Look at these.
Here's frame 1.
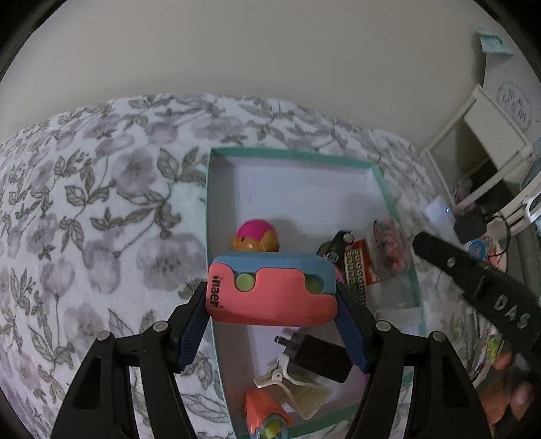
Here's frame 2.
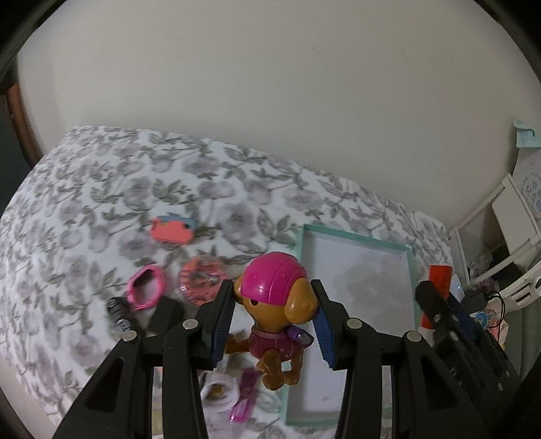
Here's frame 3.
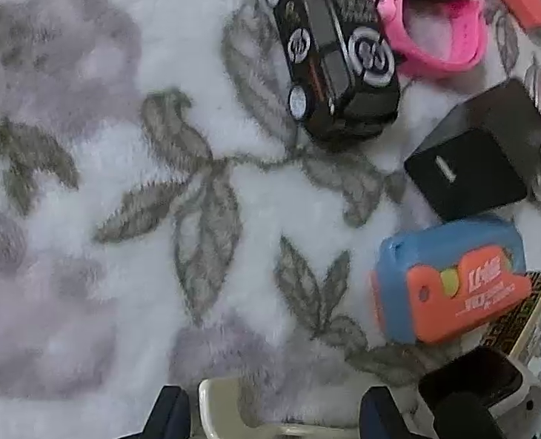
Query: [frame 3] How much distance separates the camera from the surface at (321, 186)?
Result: The image puts the surface at (321, 186) at a depth of 15.3 centimeters.
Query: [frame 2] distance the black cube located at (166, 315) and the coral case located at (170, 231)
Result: Measured point to point, the black cube located at (166, 315) and the coral case located at (170, 231) are 12.9 centimeters apart.
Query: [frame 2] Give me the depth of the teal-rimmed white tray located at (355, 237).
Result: The image puts the teal-rimmed white tray located at (355, 237) at a depth of 33.7 centimeters.
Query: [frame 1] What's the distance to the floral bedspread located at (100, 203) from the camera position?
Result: From where the picture was taken, the floral bedspread located at (100, 203) is about 18.5 centimeters away.
